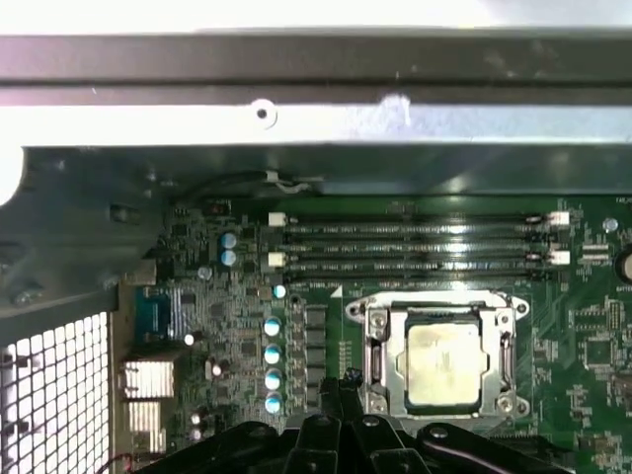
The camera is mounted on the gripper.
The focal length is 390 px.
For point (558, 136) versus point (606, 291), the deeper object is point (606, 291).
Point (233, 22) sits 6.6 cm from the camera.
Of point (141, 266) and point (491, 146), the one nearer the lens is point (491, 146).
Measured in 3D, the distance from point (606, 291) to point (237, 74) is 24.5 cm.
